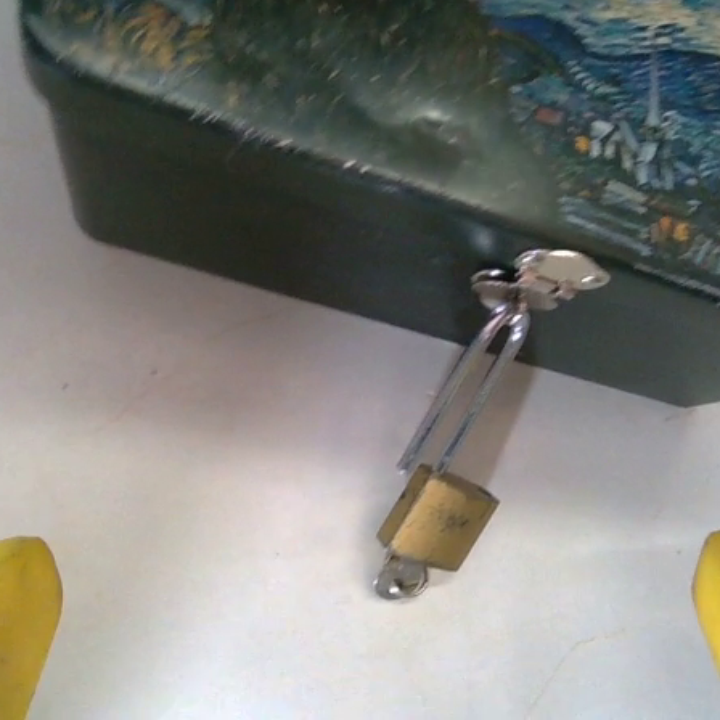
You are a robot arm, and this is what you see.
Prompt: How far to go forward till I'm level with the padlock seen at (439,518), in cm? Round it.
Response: 7

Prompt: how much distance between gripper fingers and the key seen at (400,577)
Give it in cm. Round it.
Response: 11

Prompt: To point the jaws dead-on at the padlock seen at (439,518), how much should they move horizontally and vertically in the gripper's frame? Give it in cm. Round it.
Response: 2 to the right, 6 down

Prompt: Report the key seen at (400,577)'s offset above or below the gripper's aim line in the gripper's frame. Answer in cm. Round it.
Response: 8 down

